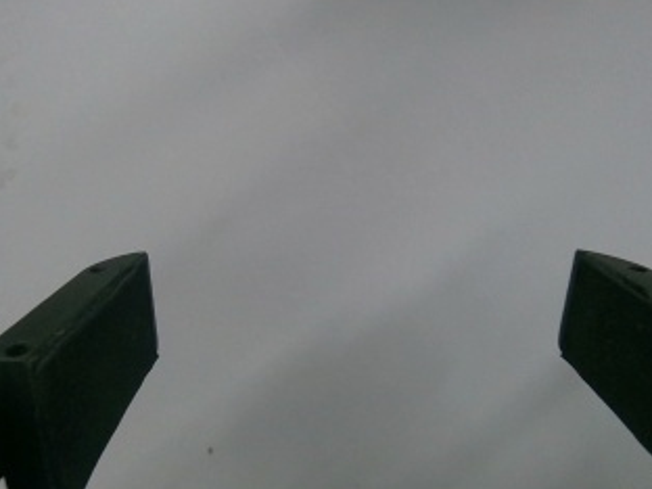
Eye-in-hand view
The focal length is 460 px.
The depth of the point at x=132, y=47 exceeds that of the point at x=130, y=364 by 14.3 cm.
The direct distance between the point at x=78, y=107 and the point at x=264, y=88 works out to 9.3 cm.
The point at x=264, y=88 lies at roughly 19.8 cm from the camera.
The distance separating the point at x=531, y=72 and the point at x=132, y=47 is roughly 18.9 cm.
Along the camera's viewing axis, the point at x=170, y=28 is 23.1 cm out.
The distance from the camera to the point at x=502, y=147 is 16.5 cm.
